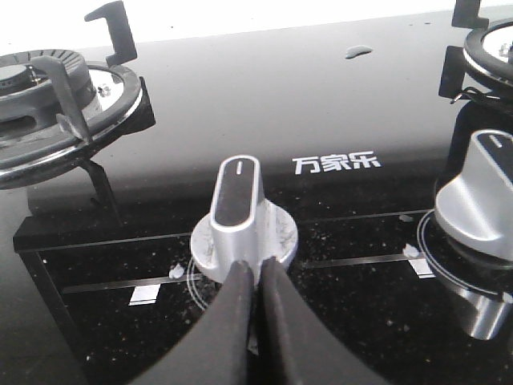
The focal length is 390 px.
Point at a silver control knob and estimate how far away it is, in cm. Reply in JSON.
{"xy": [244, 228], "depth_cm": 13.6}
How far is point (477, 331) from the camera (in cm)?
13.9
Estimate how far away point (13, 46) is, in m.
0.542
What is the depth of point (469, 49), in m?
0.324
